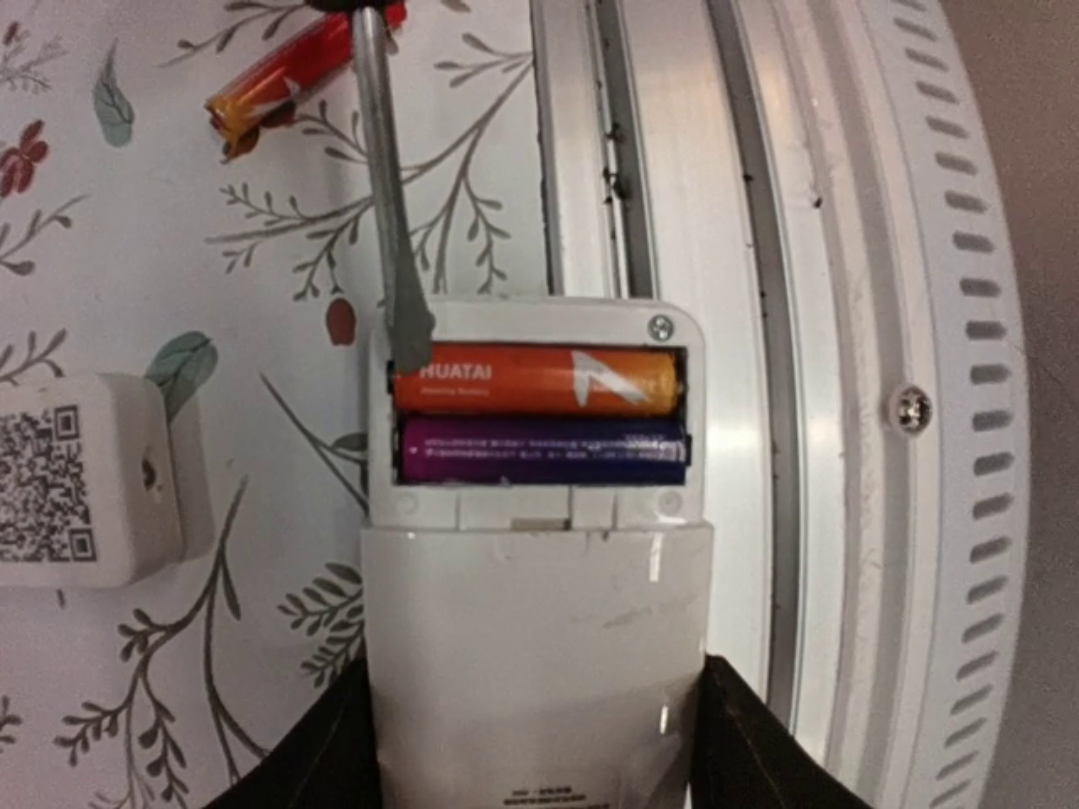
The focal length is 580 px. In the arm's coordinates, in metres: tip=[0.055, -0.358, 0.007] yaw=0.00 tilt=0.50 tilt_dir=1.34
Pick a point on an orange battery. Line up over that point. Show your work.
Orange battery: pixel (515, 380)
Spot straight below the gripper: (536, 688)
Error right in the picture ≈ -0.004 m
Error up in the picture ≈ 0.054 m
Picture right, in the arm's axes = (cos(yaw), sin(yaw)) = (cos(0.00), sin(0.00)) = (1.000, 0.000)
Picture up, in the arm's axes = (-sin(yaw), cos(yaw)) = (0.000, 1.000)
Move = error right × picture right + error up × picture up = -0.004 × (1.000, 0.000) + 0.054 × (0.000, 1.000) = (-0.004, 0.054) m
New position = tip + move = (0.055, -0.358) + (-0.004, 0.054) = (0.051, -0.304) m
Distance to move = √((-0.004)² + 0.054²) = 0.054 m
Already lined up (within 0.02 m)? 0.054 ≥ 0.02, so no
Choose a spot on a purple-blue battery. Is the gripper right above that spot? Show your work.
Purple-blue battery: pixel (444, 447)
Spot straight below the gripper: (536, 688)
Error right in the picture ≈ -0.014 m
Error up in the picture ≈ 0.044 m
Picture right, in the arm's axes = (cos(yaw), sin(yaw)) = (cos(0.00), sin(0.00)) = (1.000, 0.000)
Picture up, in the arm's axes = (-sin(yaw), cos(yaw)) = (0.000, 1.000)
Move = error right × picture right + error up × picture up = -0.014 × (1.000, 0.000) + 0.044 × (0.000, 1.000) = (-0.014, 0.044) m
New position = tip + move = (0.055, -0.358) + (-0.014, 0.044) = (0.041, -0.314) m
Distance to move = √((-0.014)² + 0.044²) = 0.046 m
Lined up (within 0.02 m)? 0.046 ≥ 0.02, so no
